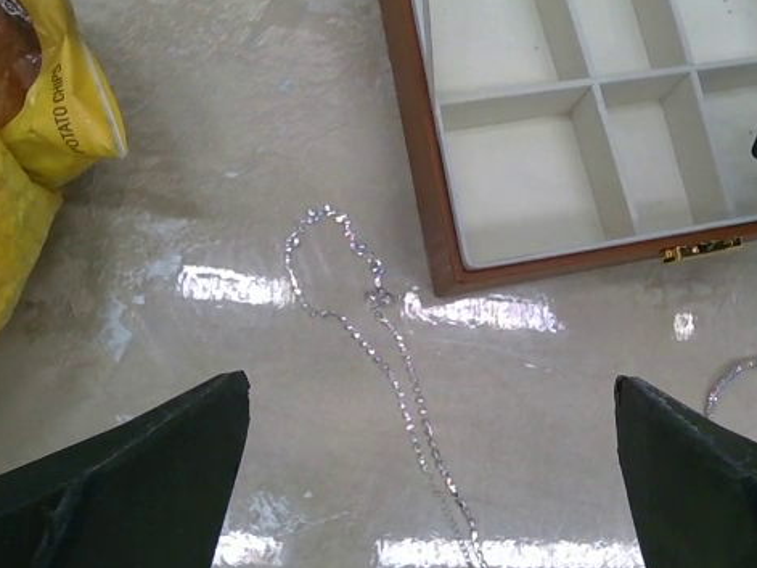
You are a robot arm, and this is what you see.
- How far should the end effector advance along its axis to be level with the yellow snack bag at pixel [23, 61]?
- 124 millimetres.
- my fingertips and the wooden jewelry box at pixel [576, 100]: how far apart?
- It measures 209 millimetres.
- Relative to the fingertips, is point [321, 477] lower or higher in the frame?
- Point [321, 477] is lower in the frame.
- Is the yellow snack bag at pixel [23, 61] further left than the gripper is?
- Yes.
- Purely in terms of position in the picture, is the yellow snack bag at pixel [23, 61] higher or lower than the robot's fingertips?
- In the picture, the yellow snack bag at pixel [23, 61] appears higher than the robot's fingertips.
